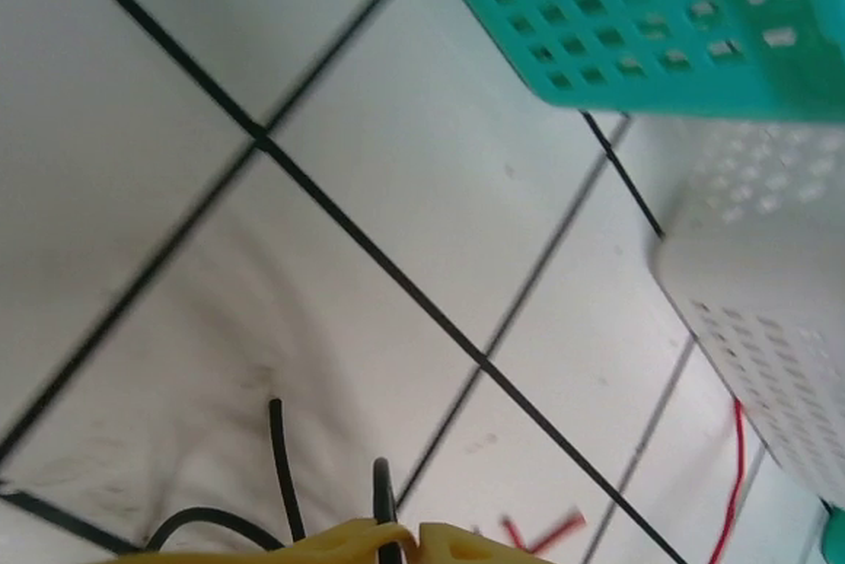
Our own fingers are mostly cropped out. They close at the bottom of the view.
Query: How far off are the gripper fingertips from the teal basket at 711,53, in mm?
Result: 127 mm.
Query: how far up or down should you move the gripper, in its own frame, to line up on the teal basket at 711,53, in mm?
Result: 73 mm up.
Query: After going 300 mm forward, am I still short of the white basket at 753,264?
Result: No.
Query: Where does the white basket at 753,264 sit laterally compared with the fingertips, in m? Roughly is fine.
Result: 0.12 m to the right.
